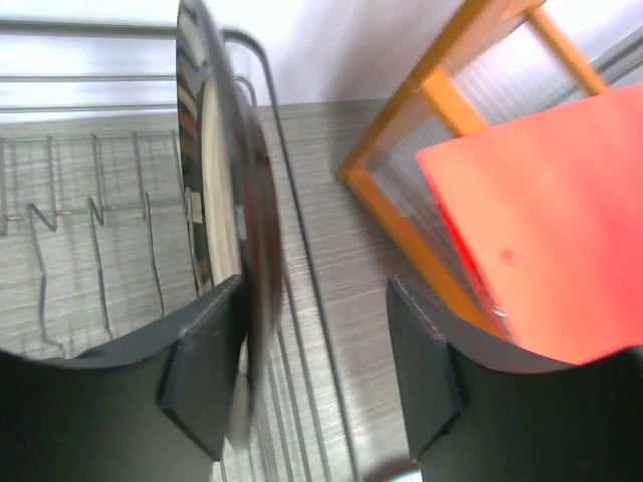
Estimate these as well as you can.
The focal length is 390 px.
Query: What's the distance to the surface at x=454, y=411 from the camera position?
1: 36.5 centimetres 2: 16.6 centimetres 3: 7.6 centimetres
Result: 3
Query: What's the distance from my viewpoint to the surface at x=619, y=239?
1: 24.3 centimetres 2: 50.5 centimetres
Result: 1
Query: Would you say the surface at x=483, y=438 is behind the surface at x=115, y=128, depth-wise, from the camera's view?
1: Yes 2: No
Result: 2
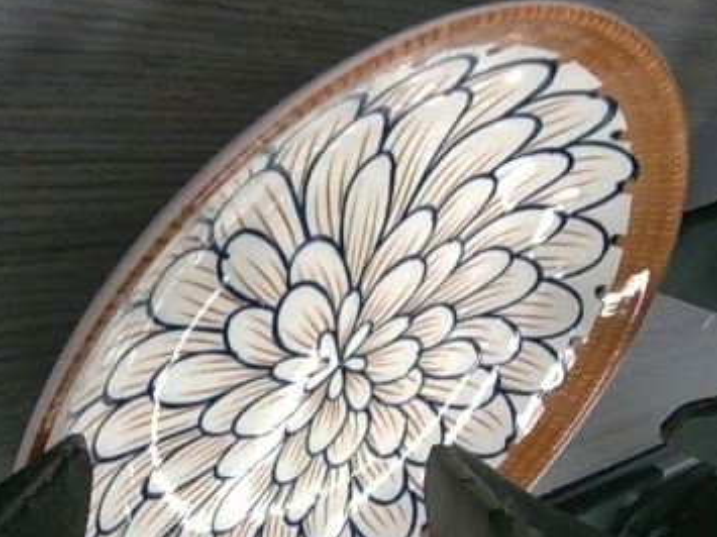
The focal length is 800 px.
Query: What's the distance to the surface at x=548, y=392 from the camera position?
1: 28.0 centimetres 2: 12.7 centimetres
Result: 1
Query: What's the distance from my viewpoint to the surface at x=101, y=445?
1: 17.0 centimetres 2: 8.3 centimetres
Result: 1
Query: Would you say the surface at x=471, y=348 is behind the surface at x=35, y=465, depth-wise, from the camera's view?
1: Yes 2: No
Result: 1
